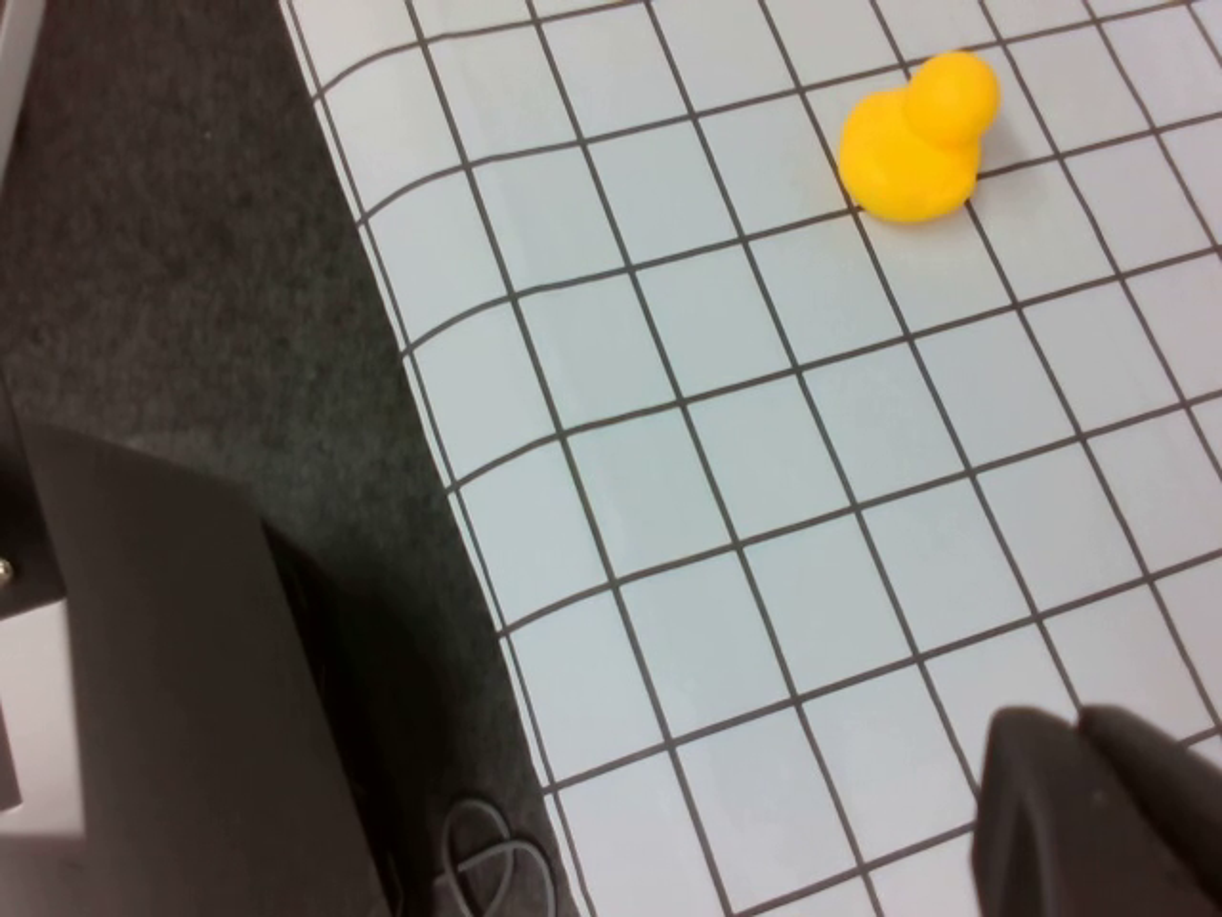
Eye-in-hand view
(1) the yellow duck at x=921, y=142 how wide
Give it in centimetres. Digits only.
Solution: 4.4
